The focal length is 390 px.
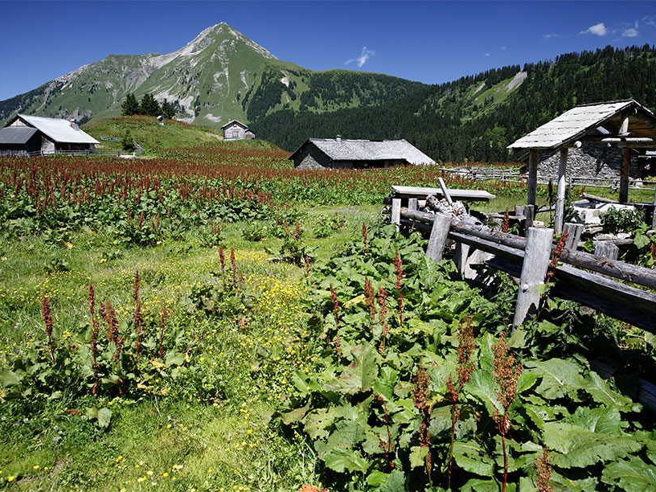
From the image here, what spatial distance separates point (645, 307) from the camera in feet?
11.2

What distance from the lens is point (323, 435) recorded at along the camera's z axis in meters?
3.40

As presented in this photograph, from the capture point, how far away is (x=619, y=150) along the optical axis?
114 feet

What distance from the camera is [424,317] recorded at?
4925mm

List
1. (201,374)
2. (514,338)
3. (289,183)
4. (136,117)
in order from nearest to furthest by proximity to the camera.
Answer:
(514,338), (201,374), (289,183), (136,117)

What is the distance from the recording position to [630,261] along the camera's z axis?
8912 millimetres

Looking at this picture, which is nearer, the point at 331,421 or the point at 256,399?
the point at 331,421

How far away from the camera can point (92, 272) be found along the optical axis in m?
8.45

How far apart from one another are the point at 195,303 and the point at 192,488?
3.70 m

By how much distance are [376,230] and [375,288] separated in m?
3.66

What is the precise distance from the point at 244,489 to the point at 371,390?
1367mm

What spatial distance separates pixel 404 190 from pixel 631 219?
568 cm

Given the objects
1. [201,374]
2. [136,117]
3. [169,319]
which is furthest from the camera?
[136,117]

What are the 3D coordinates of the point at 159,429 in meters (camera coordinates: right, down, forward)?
(-1.76, 1.92, 4.03)

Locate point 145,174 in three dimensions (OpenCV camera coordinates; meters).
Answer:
(-10.99, -4.27, 23.16)

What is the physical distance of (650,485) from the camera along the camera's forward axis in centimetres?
224

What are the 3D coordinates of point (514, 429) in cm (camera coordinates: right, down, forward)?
(140, 138, 292)

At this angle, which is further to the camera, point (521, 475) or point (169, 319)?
point (169, 319)

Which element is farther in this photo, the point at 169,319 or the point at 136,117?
the point at 136,117

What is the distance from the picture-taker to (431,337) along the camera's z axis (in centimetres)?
440

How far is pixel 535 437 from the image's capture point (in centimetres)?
270

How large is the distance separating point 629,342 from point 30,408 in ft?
23.0

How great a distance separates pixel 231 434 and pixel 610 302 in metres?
4.08
